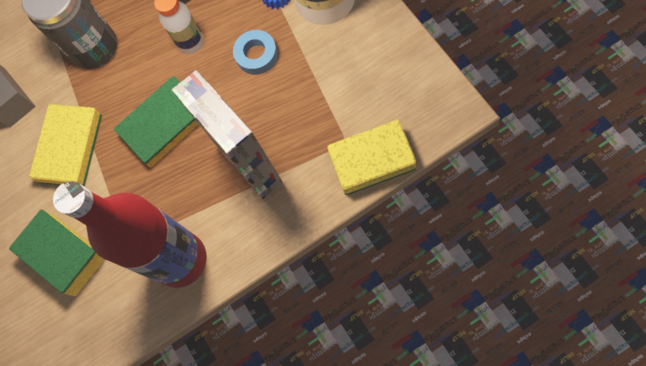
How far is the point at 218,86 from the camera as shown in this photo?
3.138 feet

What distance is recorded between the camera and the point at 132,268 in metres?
0.739

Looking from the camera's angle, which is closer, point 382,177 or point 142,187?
point 382,177

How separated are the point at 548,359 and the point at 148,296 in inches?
43.96

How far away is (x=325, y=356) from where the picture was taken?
1.695m

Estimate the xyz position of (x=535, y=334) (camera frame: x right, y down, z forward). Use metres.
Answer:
(0.524, 0.374, 1.647)

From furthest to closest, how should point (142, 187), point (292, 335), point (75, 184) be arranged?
1. point (292, 335)
2. point (142, 187)
3. point (75, 184)

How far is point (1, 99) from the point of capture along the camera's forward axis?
3.082 feet

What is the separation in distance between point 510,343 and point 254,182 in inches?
41.71

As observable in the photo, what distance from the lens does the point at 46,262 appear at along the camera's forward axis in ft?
2.851

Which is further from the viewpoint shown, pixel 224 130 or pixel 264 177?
pixel 264 177

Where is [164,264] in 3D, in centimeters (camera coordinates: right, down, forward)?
(-18.2, 9.3, 76.6)

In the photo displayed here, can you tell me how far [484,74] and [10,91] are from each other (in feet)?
4.264

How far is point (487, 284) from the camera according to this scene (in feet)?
5.569

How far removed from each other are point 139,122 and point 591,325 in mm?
1236

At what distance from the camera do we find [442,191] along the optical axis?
1.784m

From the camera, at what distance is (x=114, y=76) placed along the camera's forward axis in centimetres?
98.3
